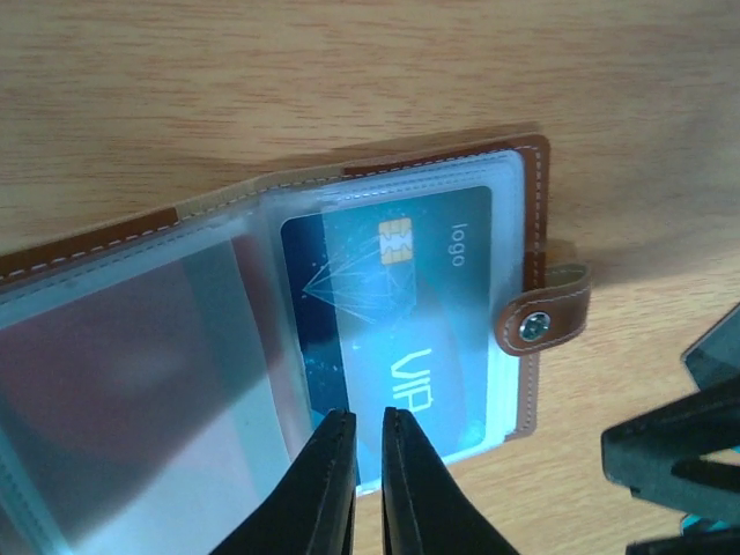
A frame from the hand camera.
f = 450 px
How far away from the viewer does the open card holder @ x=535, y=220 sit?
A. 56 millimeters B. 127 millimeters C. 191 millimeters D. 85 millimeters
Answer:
B
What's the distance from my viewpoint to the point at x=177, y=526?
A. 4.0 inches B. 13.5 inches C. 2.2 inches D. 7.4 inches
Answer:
A
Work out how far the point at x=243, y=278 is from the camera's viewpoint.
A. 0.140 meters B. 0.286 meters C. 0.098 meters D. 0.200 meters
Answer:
C
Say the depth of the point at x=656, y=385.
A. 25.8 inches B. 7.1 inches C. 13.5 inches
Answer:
B
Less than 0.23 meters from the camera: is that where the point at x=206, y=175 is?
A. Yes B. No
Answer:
A
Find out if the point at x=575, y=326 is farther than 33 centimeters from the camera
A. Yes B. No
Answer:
B
